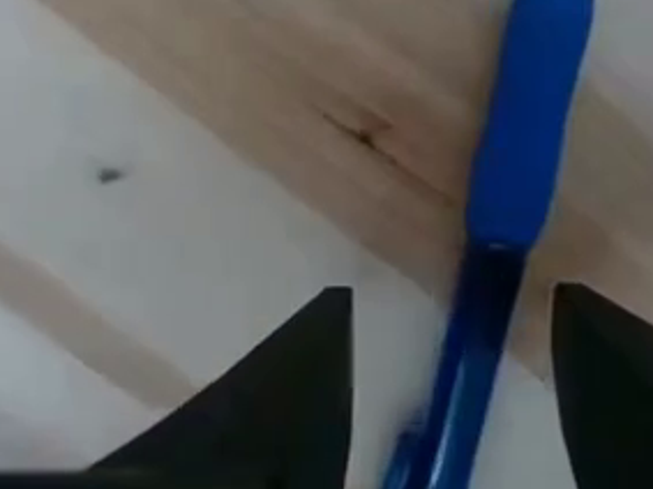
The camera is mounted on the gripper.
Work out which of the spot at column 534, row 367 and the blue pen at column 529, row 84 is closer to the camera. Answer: the blue pen at column 529, row 84
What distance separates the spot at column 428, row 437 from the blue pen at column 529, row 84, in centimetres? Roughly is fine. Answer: 6 centimetres
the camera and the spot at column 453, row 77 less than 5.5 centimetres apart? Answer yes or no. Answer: no
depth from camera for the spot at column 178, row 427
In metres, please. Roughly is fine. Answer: 0.07 metres
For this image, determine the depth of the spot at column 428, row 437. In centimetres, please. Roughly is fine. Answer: 13 centimetres
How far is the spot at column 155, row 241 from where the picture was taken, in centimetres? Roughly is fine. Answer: 11 centimetres
